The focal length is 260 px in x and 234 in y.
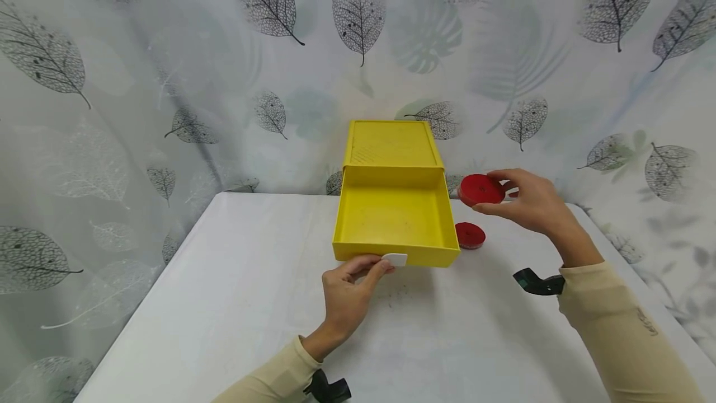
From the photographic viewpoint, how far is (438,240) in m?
0.45

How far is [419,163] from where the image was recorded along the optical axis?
0.50m

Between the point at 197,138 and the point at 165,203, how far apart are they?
188 mm

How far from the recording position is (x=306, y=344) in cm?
36.0

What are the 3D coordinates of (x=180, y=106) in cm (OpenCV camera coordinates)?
(-38.2, -23.1, 57.6)

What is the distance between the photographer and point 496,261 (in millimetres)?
578

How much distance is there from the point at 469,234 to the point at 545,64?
0.41 metres

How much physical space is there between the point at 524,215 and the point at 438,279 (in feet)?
0.83

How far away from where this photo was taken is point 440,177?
1.624ft

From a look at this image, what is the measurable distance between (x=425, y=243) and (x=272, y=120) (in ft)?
1.56

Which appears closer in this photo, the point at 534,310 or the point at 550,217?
the point at 550,217

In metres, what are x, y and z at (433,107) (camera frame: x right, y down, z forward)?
(0.176, -0.237, 0.598)

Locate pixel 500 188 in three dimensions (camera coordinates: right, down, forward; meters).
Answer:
(0.248, -0.024, 0.454)

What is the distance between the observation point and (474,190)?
450 millimetres

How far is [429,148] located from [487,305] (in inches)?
14.09

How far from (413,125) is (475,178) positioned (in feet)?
0.72

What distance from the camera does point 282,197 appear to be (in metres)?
0.74

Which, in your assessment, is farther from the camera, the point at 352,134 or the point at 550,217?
the point at 352,134

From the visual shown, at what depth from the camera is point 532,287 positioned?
37.0 cm

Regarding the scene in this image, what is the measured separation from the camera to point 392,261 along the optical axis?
1.301 ft
